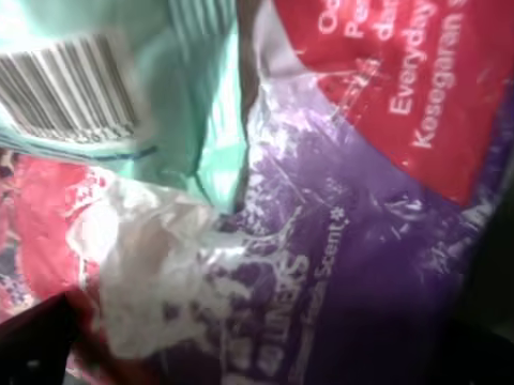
Q1. In which direction, rightward or leftward from the camera, would a sideways sweep of the purple pack at (354,214) bring it into contact with the red pack at (33,224)?
A1. Leftward

Q2. If the robot's rightward approach in the camera view was meant to end in line with the red pack at (33,224), which error did it make, overshot or stopped short?
A2. Overshot

Q3. If you faced the camera, which of your ears, left or right, would be farther from the purple pack at (354,214)?
A3. Right

